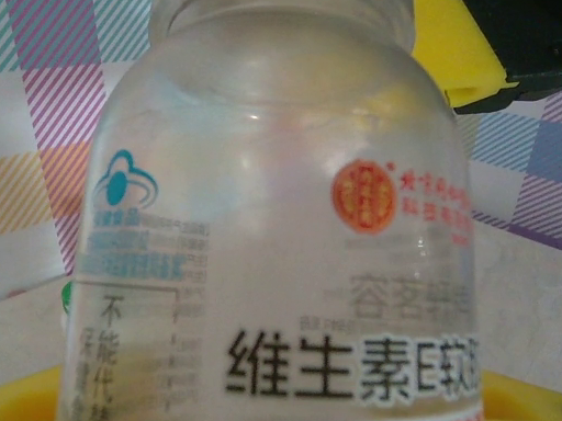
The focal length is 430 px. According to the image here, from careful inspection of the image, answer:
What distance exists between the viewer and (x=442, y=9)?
12.0 cm

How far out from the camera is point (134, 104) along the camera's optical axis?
2.33 inches

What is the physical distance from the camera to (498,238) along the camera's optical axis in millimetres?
666

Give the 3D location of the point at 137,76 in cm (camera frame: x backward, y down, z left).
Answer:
(-6.3, -2.0, 2.1)

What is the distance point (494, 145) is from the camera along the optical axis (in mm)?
728

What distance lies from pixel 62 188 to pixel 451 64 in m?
0.490

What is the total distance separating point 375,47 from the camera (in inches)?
2.40

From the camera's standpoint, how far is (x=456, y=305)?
2.15 inches

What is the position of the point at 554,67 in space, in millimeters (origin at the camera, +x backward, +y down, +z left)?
(-116, -38, -72)

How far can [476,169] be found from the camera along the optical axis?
0.760 meters

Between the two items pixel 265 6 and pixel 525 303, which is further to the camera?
pixel 525 303

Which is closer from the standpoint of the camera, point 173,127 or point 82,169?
point 173,127

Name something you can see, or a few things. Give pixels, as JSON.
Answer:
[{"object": "clear bottle", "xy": [282, 269]}]

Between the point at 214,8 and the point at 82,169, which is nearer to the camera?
the point at 214,8

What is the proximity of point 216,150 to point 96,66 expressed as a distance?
0.504 meters

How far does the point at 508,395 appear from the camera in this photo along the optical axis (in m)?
0.068

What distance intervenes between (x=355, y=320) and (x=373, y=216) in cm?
1.2
